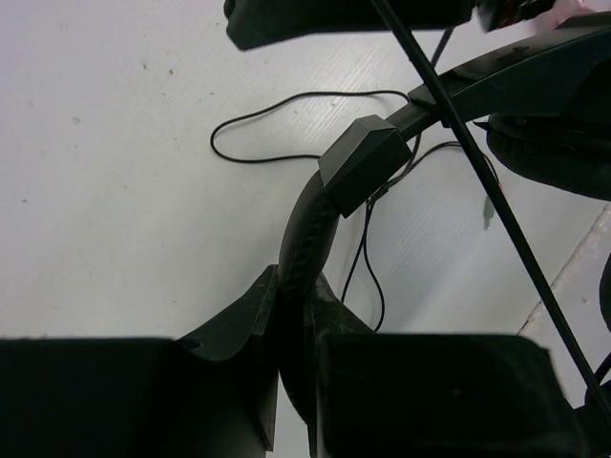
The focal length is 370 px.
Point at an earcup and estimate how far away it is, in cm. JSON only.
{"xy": [558, 153], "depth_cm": 11.1}
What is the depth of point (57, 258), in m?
0.379
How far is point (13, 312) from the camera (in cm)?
37.7
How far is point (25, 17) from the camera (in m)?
0.369
